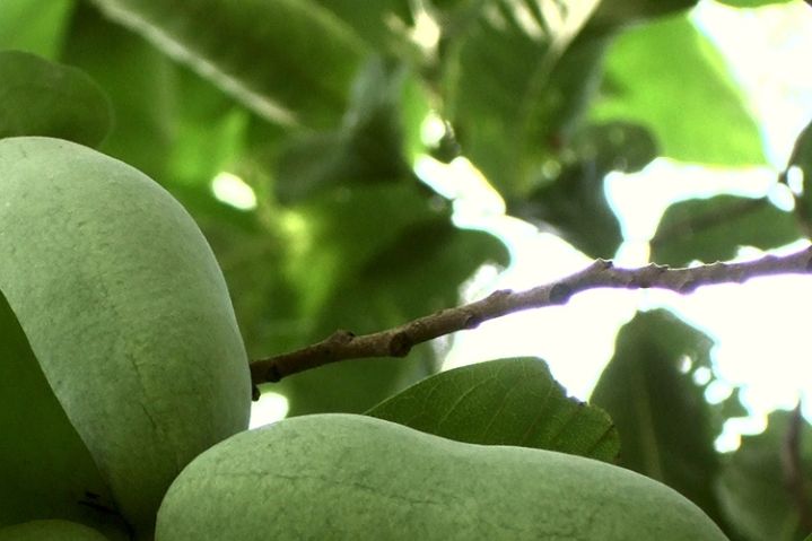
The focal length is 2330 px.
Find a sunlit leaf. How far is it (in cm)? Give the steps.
Location: (505, 408)
Edge pixels: (375, 406), (613, 427)
Size in pixels = sqrt((613 - 375)^2 + (427 - 406)^2) = 239 px
True size: about 5.0 cm
Depth = focal length * true size / size in pixels = 2330 * 5.0 / 239 = 48.7 cm
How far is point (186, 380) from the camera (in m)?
0.450
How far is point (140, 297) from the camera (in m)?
0.454
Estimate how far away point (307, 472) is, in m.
0.407
